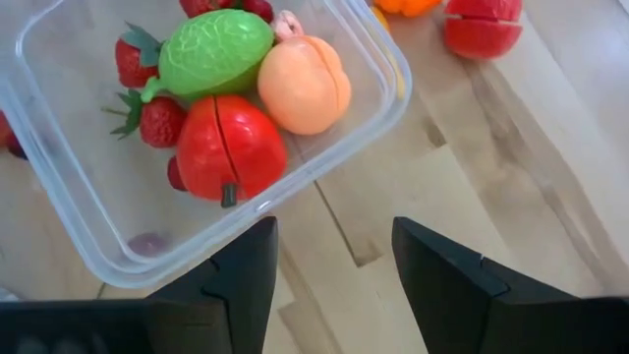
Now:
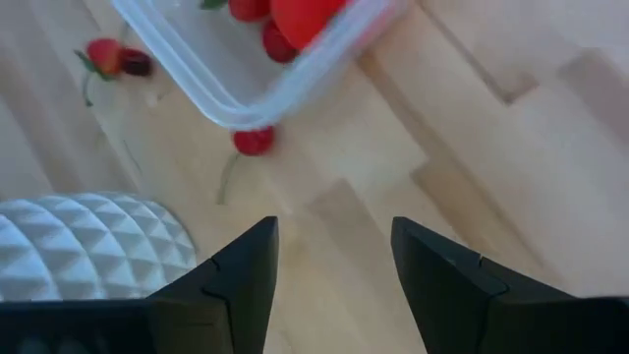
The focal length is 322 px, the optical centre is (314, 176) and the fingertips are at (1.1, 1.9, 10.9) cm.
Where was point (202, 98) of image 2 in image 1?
[89, 246]
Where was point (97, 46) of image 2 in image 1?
out of view
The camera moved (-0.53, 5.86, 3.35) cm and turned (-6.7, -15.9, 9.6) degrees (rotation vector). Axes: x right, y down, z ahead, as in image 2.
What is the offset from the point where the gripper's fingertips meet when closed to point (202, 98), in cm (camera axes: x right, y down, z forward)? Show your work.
Same point in image 1: (89, 246)
Lens distortion: small
With the camera's turn undone = (89, 246) rotated by (6.7, 15.9, -9.6) degrees = (215, 225)
Parallax in y = 225 − 98 = 127 px
Pixels from centre = 225 − 176 = 49 px
Depth = (focal length × move down − pixels from centre × move ahead) ÷ parallax = (322 × 5.86 − 49 × 3.35) ÷ 127 = (1886.92 − 164.15) ÷ 127 = 1722.77 ÷ 127 = 13.6 cm
Right of the camera = (x − centre x) × depth ÷ focal length = (202 − 314) × 13.6 ÷ 322 = -4.7 cm
Down from the camera = (y − centre y) × depth ÷ focal length = (98 − 176) × 13.6 ÷ 322 = -3.3 cm
Offset = (right, down, depth) − fingertips = (-4.7, -3.3, 13.6) − (1.1, 1.9, 10.9) = (-5.8, -5.2, 2.7) cm
Between the fingers? no
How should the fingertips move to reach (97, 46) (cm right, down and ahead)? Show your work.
Same point in image 1: out of view, so can't triangulate
Estimated depth ≈ 22.4 cm
Right of the camera ≈ -15.3 cm
Down from the camera ≈ -9.1 cm
Offset = (right, down, depth) − fingertips = (-15.3, -9.1, 22.4) − (1.1, 1.9, 10.9) = (-16.4, -11.0, 11.5) cm
Between the fingers? no
